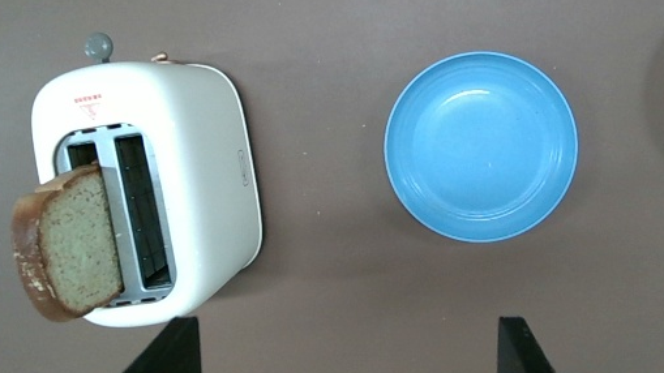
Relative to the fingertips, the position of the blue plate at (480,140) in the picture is higher.
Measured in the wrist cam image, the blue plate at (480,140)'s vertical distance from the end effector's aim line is 2.5 centimetres up.
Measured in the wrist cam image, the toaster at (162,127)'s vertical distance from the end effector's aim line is 4.8 centimetres up.
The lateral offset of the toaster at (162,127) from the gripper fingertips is 16.6 centimetres left.
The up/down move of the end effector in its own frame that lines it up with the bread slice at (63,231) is 2.4 centimetres down.
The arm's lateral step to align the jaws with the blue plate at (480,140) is 11.4 centimetres right.
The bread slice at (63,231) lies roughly 29.6 centimetres from the fingertips.
